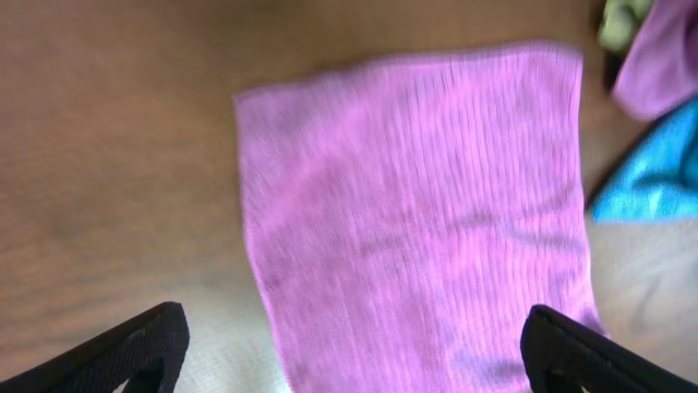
how far left-right is the blue cloth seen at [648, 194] relative to the hand
Answer:
Approximately 0.269 meters right.
Depth estimate for the blue cloth, please.
Answer:
Depth: 0.317 meters.
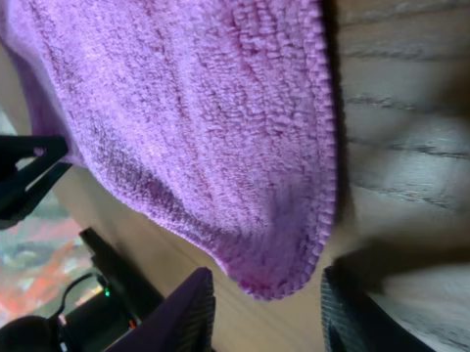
how far left-right is the purple cloth seen at [177, 86] relative to the hand
Answer:
Approximately 0.028 meters left.
Depth estimate for the purple cloth seen at [177, 86], please.
Answer:
Depth: 0.100 meters.
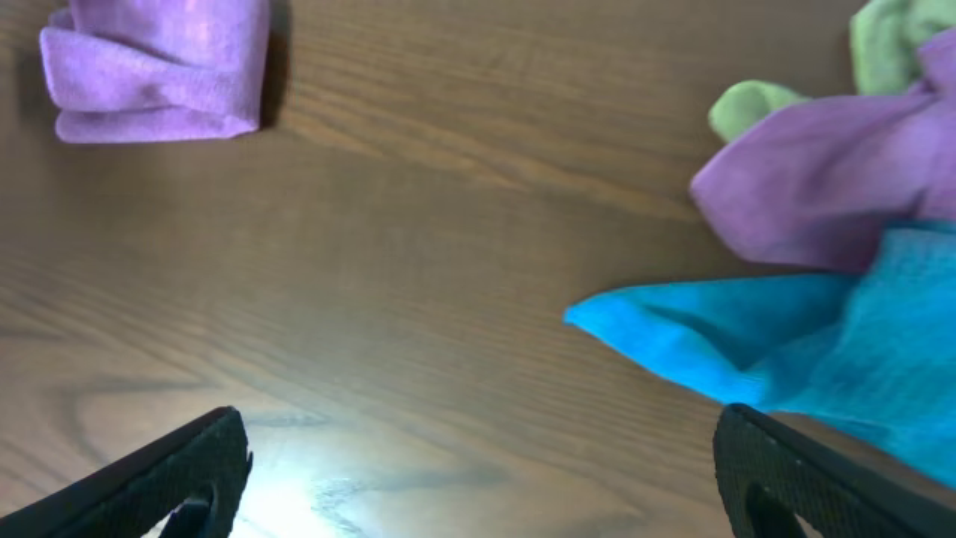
how far left-right is the purple cloth seen at [154, 62] relative to the hand
Answer:
Approximately 0.215 meters left.
Depth estimate for the blue cloth seen at [828, 345], please.
Answer:
Depth: 0.248 meters.
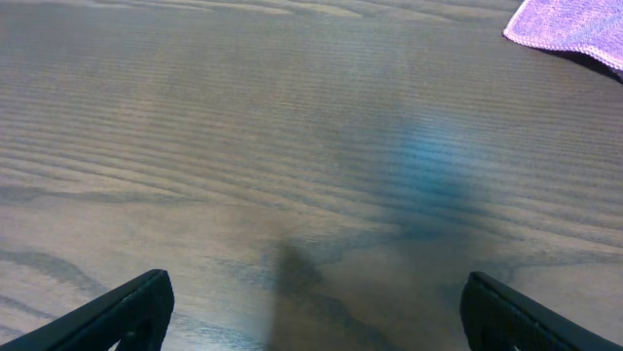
how far left-right is the purple cloth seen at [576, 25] relative to the hand
Answer:
Approximately 0.201 meters right.
Depth estimate for the purple cloth, please.
Answer:
Depth: 0.240 meters.
